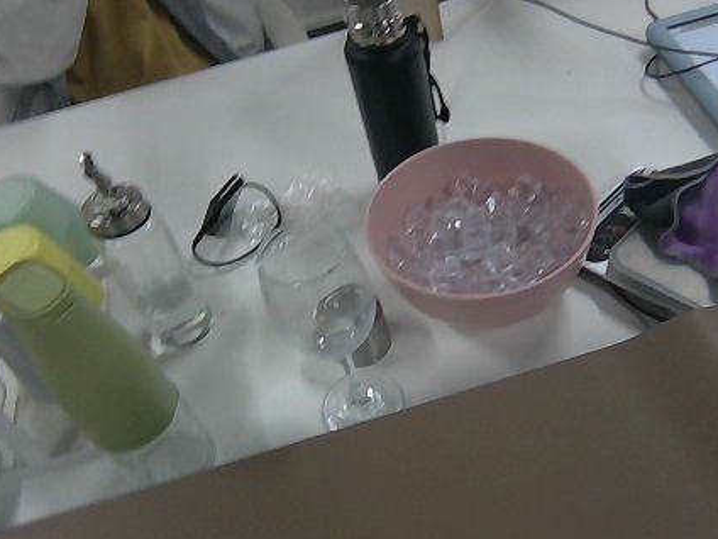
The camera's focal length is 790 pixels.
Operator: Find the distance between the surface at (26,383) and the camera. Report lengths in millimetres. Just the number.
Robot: 623
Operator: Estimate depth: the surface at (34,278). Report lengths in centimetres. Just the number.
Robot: 50.2
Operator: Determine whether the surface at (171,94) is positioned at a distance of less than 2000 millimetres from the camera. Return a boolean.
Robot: true
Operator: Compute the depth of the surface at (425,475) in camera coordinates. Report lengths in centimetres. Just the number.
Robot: 49.8
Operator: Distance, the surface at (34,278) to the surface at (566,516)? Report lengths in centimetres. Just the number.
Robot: 35.5
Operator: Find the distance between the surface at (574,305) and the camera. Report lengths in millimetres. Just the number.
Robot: 680
